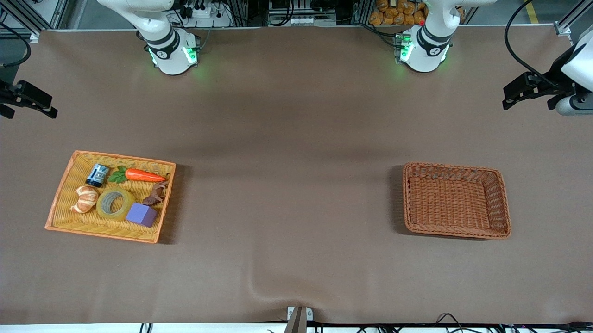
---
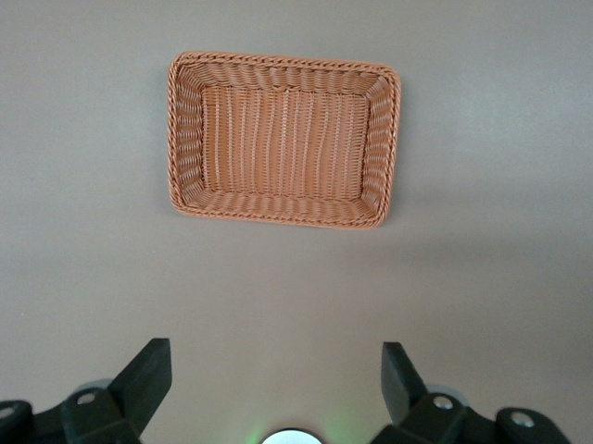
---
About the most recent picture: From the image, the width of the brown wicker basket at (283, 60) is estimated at 246 mm.
